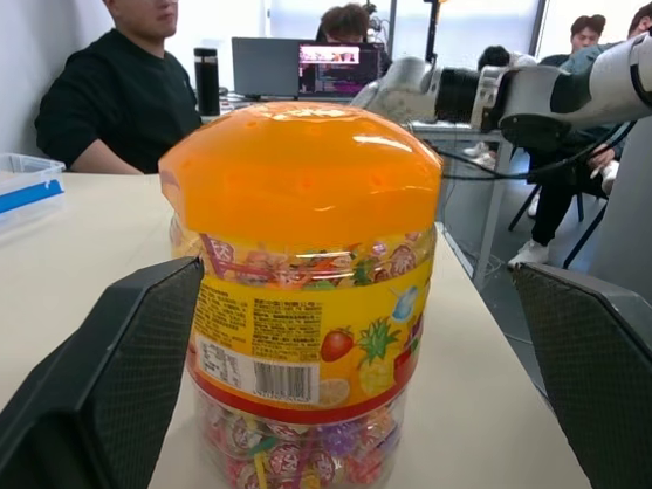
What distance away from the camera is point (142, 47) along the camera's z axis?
1063 millimetres

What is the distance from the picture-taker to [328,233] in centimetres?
15.4

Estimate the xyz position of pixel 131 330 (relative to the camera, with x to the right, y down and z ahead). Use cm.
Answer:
(-2.8, 1.2, 6.6)

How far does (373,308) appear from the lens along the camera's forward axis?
171mm

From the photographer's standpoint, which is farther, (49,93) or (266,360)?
(49,93)

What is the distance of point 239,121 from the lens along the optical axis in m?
0.173

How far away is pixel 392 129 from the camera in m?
0.183

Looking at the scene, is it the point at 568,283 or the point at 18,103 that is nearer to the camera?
the point at 568,283

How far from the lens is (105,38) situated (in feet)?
3.333

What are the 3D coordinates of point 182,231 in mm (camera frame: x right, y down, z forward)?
(-53, -5, 170)

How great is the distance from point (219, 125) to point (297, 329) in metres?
0.083

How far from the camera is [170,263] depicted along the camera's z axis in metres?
0.092

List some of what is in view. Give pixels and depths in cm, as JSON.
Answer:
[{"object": "jar", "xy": [301, 300], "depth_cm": 16.2}]

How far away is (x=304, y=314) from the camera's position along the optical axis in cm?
16.4

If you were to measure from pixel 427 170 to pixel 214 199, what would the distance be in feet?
0.258

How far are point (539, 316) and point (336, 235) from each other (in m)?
0.076

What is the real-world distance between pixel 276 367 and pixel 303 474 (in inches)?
2.72

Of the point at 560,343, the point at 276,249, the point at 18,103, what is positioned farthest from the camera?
the point at 18,103
